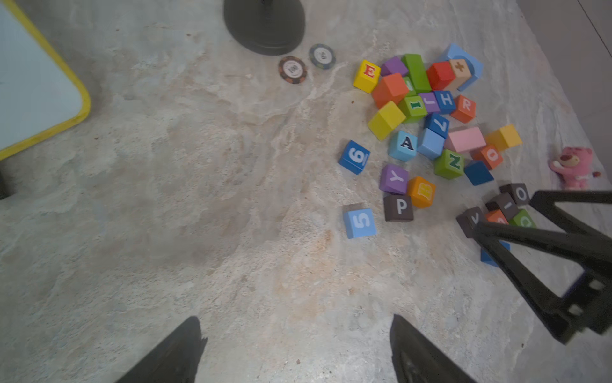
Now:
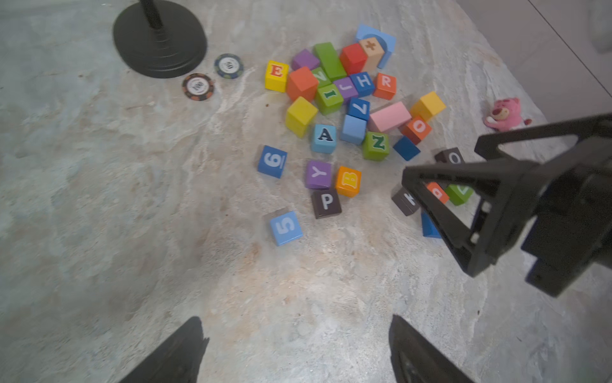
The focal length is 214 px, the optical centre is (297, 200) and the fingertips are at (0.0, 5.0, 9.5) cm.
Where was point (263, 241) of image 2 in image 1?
[335, 230]
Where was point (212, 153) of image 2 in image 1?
[298, 136]
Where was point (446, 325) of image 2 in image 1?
[491, 350]
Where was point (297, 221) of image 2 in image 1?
[372, 219]
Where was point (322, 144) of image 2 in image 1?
[402, 151]
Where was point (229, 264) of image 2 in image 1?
[303, 244]
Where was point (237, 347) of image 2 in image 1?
[303, 324]
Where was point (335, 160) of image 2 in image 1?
[409, 169]
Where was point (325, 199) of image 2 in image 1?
[399, 205]
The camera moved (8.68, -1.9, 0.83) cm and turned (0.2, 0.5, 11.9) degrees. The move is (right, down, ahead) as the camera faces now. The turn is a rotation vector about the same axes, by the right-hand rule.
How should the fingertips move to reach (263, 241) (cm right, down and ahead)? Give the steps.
In image 1: (335, 230)
Lens distortion: small
Without the rotation = (335, 230) rotated by (-0.2, -0.5, -11.9) degrees = (339, 222)
Shift in x = 339 - 263 = 76 px
Pixels from centre = 339 - 297 = 42 px
Depth = (focal length * move right - pixels from centre * move ahead) / shift = (214 * 8.68 - 42 * 0.83) / 76 = (1857.52 - 34.86) / 76 = 1822.66 / 76 = 24.0 cm
Right of the camera ~ -3.9 cm
Down from the camera ~ 4.3 cm
Offset = (right, down, depth) - fingertips = (-3.9, 4.3, 24.0) - (0.0, 5.0, 9.5) = (-3.9, -0.7, 14.5) cm
Between the fingers? no
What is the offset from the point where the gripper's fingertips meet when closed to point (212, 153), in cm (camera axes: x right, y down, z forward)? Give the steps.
In image 1: (298, 136)
Lens distortion: small
Without the rotation = (298, 136) rotated by (-0.2, -0.5, -11.9) degrees = (283, 138)
Shift in x = 283 - 212 = 71 px
Pixels from centre = 283 - 297 = -14 px
Depth = (focal length * move right - pixels from centre * move ahead) / shift = (214 * 8.68 - (-14) * 0.83) / 71 = (1857.52 - (-11.62)) / 71 = 1869.14 / 71 = 26.3 cm
Right of the camera ~ -10.5 cm
Down from the camera ~ -5.4 cm
Offset = (right, down, depth) - fingertips = (-10.5, -5.4, 26.3) - (0.0, 5.0, 9.5) = (-10.5, -10.4, 16.8) cm
Between the fingers? no
